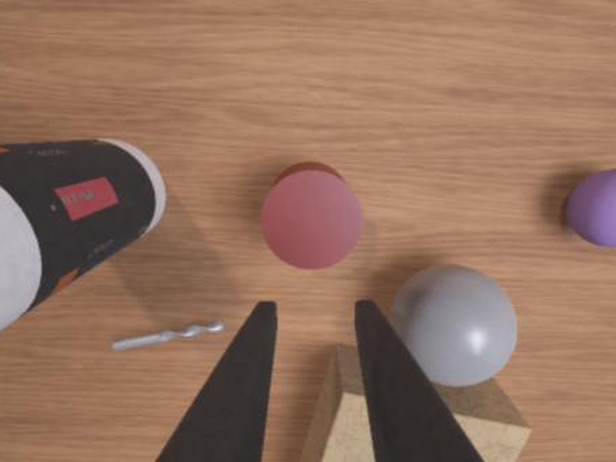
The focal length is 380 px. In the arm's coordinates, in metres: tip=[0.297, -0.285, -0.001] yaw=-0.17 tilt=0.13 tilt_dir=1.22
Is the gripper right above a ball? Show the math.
Ball: pixel (455, 323)
Where the gripper would land: (312, 262)
Offset right in the picture: about 0.068 m
Offset up in the picture: about -0.028 m
Picture right, in the arm's axes = (cos(yaw), sin(yaw)) = (cos(-0.17), sin(-0.17)) = (0.986, -0.169)
Picture up, in the arm's axes = (-sin(yaw), cos(yaw)) = (0.169, 0.986)
Move = offset right * picture right + offset up * picture up = 0.068 * (0.986, -0.169) + (-0.028) * (0.169, 0.986) = (0.062, -0.039) m
Target = tip + move = (0.297, -0.285) + (0.062, -0.039) = (0.359, -0.324) m
Length of the move = sqrt(0.062^2 + (-0.039)^2) = 0.073 m
Lined up (within 0.02 m)? 0.073 >= 0.02, so no
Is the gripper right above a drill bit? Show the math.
Drill bit: pixel (165, 336)
Where the gripper would land: (312, 262)
Offset right in the picture: about -0.094 m
Offset up in the picture: about -0.064 m
Picture right, in the arm's axes = (cos(yaw), sin(yaw)) = (cos(-0.17), sin(-0.17)) = (0.986, -0.169)
Picture up, in the arm's axes = (-sin(yaw), cos(yaw)) = (0.169, 0.986)
Move = offset right * picture right + offset up * picture up = -0.094 * (0.986, -0.169) + (-0.064) * (0.169, 0.986) = (-0.104, -0.047) m
Target = tip + move = (0.297, -0.285) + (-0.104, -0.047) = (0.193, -0.332) m
Length of the move = sqrt((-0.104)^2 + (-0.047)^2) = 0.114 m
Lined up (within 0.02 m)? 0.114 >= 0.02, so no
